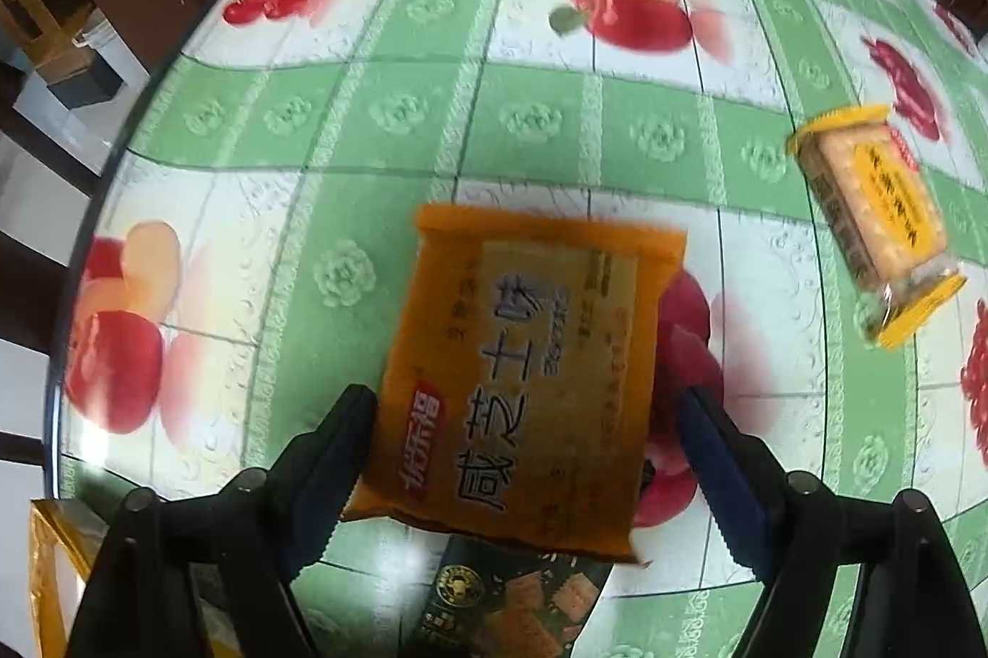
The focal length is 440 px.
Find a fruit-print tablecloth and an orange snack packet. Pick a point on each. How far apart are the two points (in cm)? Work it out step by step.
Fruit-print tablecloth: at (531, 118), depth ≈ 15.6 cm
Orange snack packet: at (531, 375), depth ≈ 10.5 cm
Difference across the image ≈ 8.2 cm
Depth difference = 15.6 − 10.5 = 5.1 cm
Total distance = √(difference across the image² + depth difference²) = √(8.2² + 5.1²) = 9.7 cm
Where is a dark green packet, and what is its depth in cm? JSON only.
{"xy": [509, 620], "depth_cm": 9.7}
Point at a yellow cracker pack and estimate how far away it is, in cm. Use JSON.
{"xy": [875, 218], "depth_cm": 13.0}
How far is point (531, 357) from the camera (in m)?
0.107
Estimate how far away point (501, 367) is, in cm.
10.5
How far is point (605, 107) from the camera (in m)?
0.160
